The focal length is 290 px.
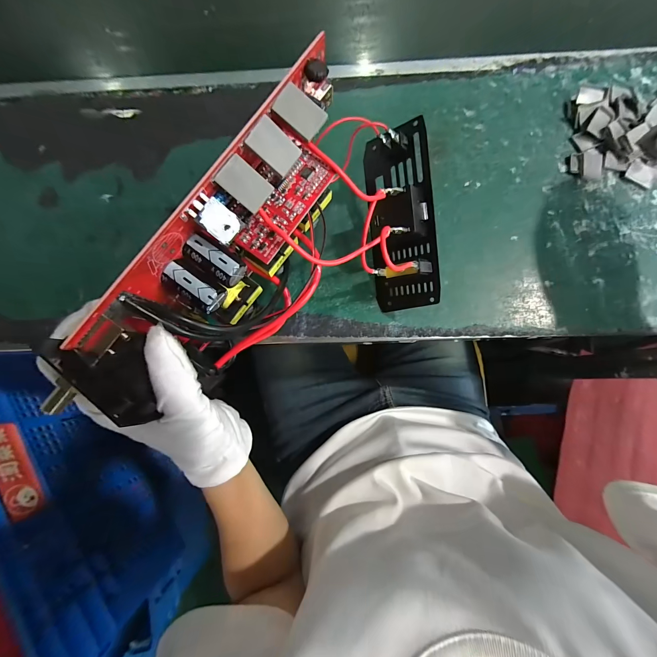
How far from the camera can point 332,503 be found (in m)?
0.293

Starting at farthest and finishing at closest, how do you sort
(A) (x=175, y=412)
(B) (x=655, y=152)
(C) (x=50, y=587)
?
(C) (x=50, y=587) > (B) (x=655, y=152) > (A) (x=175, y=412)

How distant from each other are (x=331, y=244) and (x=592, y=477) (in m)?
0.780

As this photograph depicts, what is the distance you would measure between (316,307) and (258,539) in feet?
0.682

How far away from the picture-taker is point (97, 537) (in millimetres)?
445

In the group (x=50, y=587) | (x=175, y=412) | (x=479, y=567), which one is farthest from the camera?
(x=50, y=587)

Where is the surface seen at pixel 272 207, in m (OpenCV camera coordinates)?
(-0.032, -0.068, 0.163)

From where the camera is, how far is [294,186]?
0.165 metres

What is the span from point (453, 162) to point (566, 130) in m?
0.109

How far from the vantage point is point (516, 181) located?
0.871 ft

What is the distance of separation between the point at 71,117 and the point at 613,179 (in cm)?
50.5

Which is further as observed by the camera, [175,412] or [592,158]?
[592,158]

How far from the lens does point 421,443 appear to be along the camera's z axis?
0.317 meters

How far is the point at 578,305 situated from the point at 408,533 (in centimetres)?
23.9

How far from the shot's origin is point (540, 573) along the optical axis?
163 millimetres

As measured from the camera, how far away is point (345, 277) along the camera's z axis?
0.261 metres

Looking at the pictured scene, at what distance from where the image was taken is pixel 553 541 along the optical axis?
20.3 cm

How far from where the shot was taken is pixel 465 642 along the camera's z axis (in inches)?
5.78

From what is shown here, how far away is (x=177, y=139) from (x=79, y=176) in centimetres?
9.4

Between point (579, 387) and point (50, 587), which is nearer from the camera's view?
point (50, 587)

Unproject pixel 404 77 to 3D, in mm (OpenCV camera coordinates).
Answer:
(74, -245, 281)

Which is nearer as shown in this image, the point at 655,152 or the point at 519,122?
the point at 655,152

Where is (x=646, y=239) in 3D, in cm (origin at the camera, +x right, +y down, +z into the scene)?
(28.0, -7.9, 25.4)
